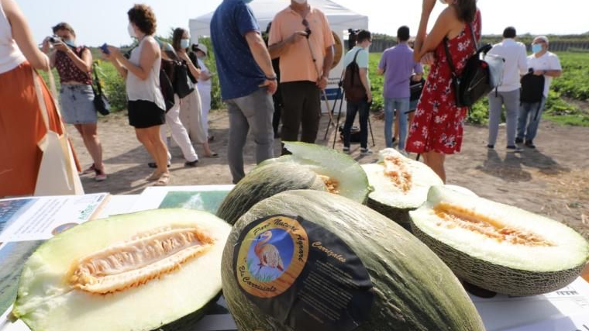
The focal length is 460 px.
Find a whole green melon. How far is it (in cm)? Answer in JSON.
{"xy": [356, 314], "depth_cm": 41.7}
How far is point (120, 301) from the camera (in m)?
0.505
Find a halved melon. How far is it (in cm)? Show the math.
Location: (122, 281)
Edge pixels: (17, 317), (223, 246)
Span in the image = sqrt((223 - 17)**2 + (317 - 246)**2) = 218 px
True span ~ 24.6 cm
Depth = focal length * true span / span in the image = 460 * 24.6 / 218 = 51.9 cm
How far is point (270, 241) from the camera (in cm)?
44.7
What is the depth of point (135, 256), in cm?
57.0
